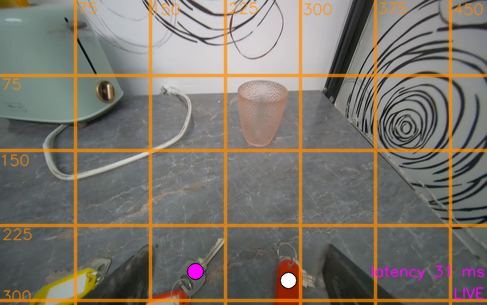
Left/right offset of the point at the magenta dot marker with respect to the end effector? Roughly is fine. 4 cm left
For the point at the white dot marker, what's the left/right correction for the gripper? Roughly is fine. 4 cm right
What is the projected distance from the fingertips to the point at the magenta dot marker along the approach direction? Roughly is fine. ~3 cm
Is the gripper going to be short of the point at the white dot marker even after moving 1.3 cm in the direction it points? yes
